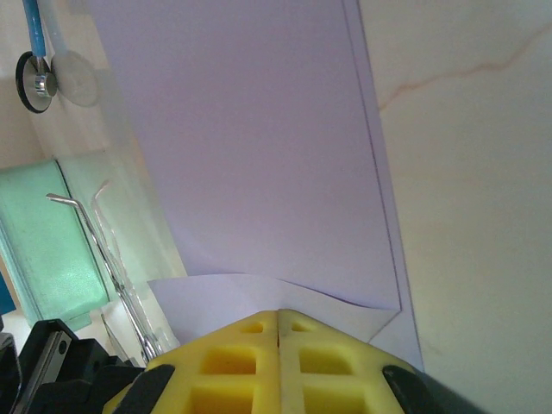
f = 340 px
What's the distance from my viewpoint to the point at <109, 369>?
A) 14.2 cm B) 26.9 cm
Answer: A) 14.2 cm
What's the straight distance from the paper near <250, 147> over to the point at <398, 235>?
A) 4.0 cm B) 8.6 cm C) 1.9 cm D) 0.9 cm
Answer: A) 4.0 cm
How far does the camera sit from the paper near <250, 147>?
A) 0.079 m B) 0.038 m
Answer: A) 0.079 m
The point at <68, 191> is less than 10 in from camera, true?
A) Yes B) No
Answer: B) No
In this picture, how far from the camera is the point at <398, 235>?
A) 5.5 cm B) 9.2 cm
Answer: A) 5.5 cm
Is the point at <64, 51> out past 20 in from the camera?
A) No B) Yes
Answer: A) No
